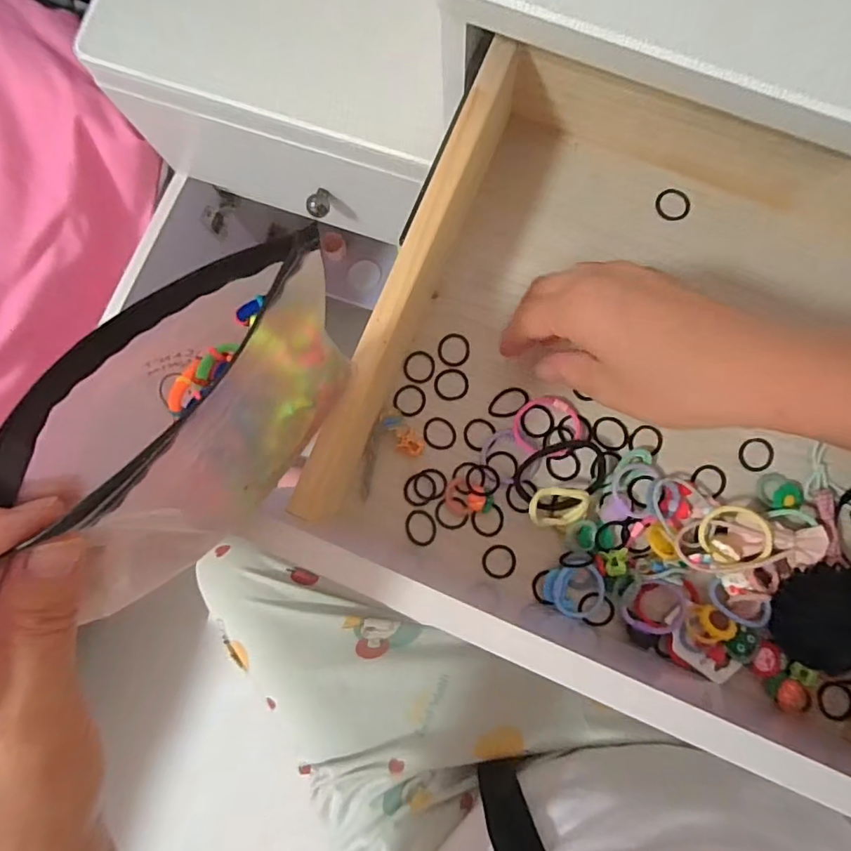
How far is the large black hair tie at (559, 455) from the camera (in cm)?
31.3
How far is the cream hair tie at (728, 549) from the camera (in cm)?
29.5
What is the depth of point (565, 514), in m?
0.303
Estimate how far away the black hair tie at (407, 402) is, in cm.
32.8
